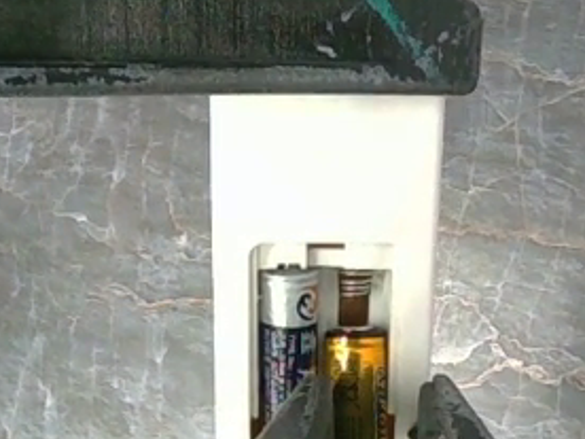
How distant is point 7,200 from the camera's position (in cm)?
35.2

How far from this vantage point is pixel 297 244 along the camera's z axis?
0.141 m

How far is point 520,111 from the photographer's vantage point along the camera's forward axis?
0.272 meters

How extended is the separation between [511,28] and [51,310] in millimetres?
189

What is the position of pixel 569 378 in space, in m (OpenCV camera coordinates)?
(0.081, 0.046, 0.259)

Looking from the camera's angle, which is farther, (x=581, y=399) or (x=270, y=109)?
(x=581, y=399)

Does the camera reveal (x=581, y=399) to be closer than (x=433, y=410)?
No

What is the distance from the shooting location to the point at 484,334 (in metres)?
0.271

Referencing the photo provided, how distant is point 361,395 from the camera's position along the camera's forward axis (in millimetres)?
144

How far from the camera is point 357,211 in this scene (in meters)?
0.140

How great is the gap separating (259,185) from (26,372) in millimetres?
232

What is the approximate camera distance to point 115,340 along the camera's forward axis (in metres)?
0.328

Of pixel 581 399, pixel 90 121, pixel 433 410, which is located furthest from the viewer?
pixel 90 121

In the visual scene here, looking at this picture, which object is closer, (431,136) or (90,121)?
(431,136)

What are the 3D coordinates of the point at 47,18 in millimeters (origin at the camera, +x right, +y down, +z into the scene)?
(-30, -25, 121)

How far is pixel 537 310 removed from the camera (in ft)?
0.868

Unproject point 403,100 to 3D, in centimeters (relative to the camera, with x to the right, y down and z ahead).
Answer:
(1.7, -1.7, 13.6)

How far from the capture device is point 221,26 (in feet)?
0.408

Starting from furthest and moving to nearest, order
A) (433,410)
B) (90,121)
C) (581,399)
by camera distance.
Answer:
1. (90,121)
2. (581,399)
3. (433,410)

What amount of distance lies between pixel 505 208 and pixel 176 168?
115mm

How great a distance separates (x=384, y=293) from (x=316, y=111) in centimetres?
3.0

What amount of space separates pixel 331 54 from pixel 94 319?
226 millimetres

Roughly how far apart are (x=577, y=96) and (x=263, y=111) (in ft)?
0.513
